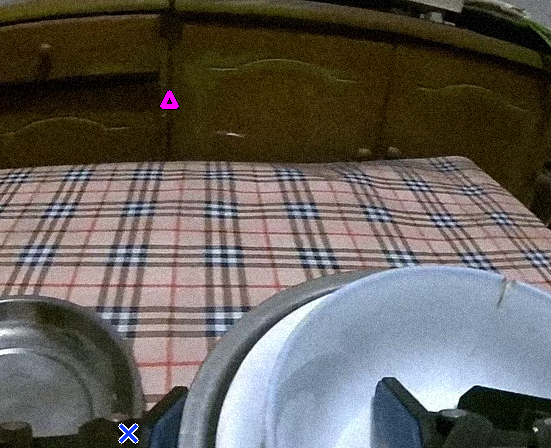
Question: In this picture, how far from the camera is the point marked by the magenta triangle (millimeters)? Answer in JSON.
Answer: {"result_mm": 767}

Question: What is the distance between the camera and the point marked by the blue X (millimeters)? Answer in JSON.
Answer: {"result_mm": 99}

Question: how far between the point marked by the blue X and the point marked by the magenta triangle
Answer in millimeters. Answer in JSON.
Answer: {"result_mm": 731}

